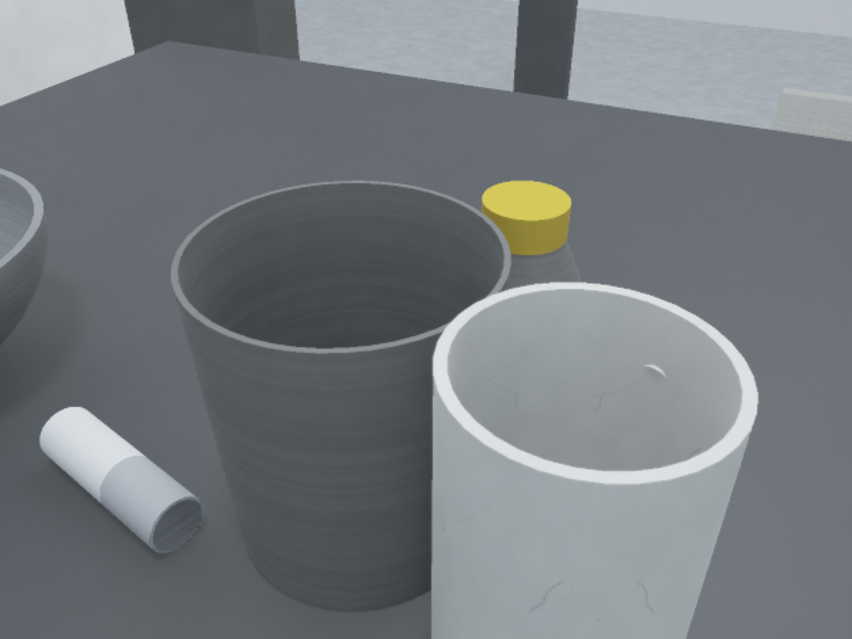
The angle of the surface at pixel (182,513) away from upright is 0°.
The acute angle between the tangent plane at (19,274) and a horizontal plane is 81°.
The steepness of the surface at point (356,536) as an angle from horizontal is 87°.
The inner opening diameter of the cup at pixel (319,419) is 9.0 centimetres.
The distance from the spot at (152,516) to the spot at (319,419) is 9.3 centimetres.
